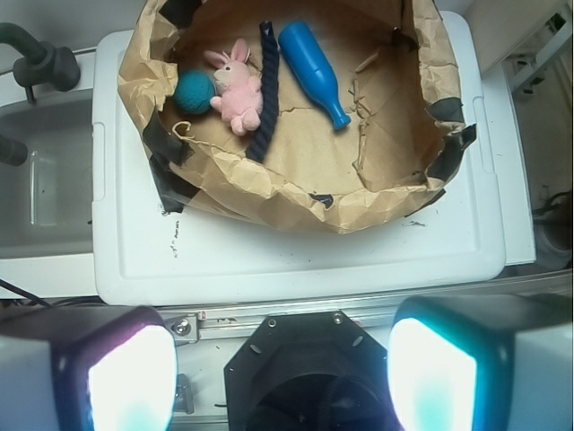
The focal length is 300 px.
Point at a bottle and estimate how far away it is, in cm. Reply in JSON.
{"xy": [313, 71], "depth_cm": 27.7}
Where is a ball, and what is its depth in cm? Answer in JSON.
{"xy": [194, 92], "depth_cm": 26.7}
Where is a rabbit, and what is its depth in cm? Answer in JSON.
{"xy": [236, 87], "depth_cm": 26.7}
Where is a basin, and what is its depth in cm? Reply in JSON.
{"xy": [54, 180], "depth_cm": 31.9}
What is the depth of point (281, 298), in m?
0.294
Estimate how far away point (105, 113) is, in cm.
30.5
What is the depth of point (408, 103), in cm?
28.5
